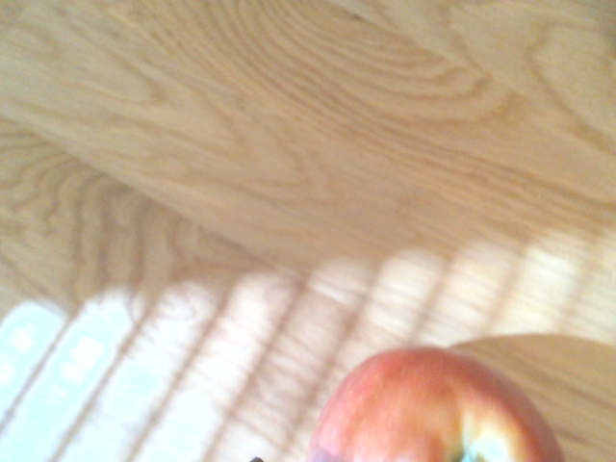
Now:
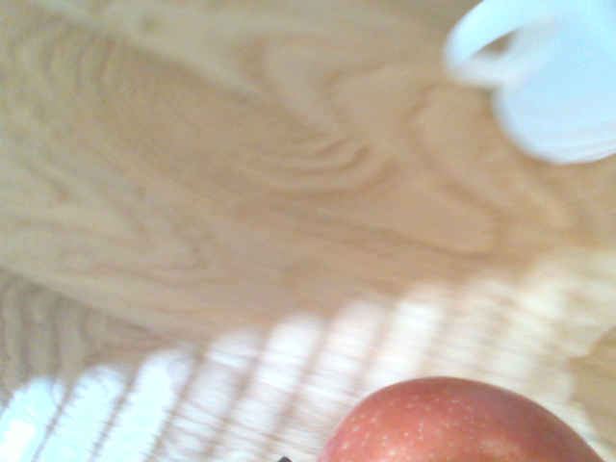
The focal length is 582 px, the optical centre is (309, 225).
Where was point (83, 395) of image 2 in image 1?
[167, 314]
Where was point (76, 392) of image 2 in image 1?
[159, 309]
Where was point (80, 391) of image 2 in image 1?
[164, 309]
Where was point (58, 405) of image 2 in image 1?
[136, 323]
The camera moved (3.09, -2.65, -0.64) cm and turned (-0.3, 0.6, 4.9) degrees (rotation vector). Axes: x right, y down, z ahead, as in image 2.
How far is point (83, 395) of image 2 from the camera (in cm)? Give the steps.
Match in image 1: (167, 314)
Lens distortion: small
Without the rotation = (167, 314) rotated by (0.3, -0.6, -4.9) degrees = (169, 323)
Shift in x = 169 − 83 = 86 px
Pixels from centre = 169 − 309 = -140 px
Depth = (focal length × move right − pixels from centre × move ahead) / shift = (582 × 3.09 − (-140) × (-0.64)) / 86 = (1798.38 − 89.6) / 86 = 1708.78 / 86 = 19.9 cm
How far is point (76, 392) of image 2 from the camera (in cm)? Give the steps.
Match in image 1: (159, 309)
Lens distortion: small
Without the rotation = (159, 309) rotated by (0.3, -0.6, -4.9) degrees = (160, 319)
Shift in x = 160 − 76 = 84 px
Pixels from centre = 160 − 309 = -149 px
Depth = (focal length × move right − pixels from centre × move ahead) / shift = (582 × 3.09 − (-149) × (-0.64)) / 84 = (1798.38 − 95.36) / 84 = 1703.02 / 84 = 20.3 cm
